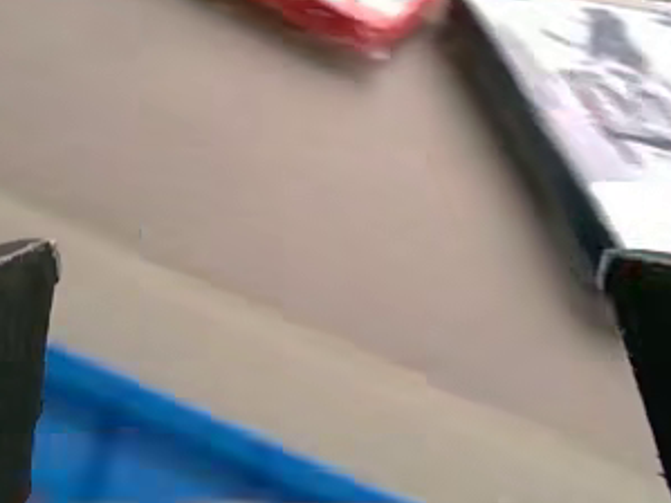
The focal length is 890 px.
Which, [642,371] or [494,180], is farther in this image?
[494,180]

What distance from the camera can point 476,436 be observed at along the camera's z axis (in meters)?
0.25

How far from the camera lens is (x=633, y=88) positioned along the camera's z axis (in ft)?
1.29

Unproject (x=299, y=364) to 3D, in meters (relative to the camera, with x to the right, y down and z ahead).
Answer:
(-0.011, 0.032, 0.253)

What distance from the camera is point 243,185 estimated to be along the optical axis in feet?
0.98

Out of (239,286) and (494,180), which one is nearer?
(239,286)

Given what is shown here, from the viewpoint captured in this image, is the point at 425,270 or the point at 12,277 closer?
the point at 12,277

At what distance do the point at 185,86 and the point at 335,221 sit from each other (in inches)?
3.13

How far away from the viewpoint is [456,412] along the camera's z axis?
0.26 m

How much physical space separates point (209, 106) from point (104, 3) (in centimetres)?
6.7

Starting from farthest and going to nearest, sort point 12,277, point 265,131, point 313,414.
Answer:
point 265,131 → point 313,414 → point 12,277

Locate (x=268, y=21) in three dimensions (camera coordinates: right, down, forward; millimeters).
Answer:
(-29, -96, 370)

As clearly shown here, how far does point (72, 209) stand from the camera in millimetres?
272

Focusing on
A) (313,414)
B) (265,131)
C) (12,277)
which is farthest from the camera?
(265,131)

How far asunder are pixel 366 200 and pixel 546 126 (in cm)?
9.3

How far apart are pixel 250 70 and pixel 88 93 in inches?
2.60

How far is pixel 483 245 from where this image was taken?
31.3 cm

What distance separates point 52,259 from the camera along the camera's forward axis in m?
0.10

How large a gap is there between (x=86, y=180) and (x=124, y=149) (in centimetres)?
2.0

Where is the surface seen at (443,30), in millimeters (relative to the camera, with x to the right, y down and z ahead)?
(48, -101, 408)

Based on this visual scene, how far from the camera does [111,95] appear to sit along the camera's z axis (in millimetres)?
311

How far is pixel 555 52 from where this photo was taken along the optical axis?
395 millimetres

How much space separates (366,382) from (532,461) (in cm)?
5.0
